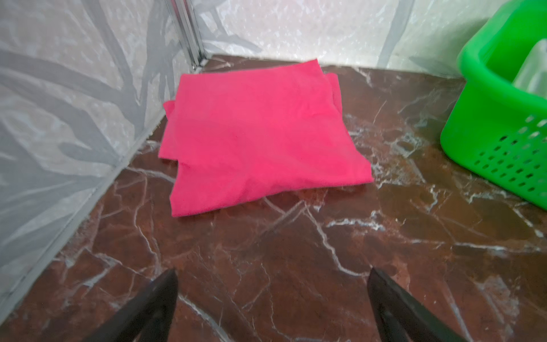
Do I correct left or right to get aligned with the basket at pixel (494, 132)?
right
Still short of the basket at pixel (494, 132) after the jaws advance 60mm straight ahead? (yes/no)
yes
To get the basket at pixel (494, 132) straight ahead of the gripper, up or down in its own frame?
up
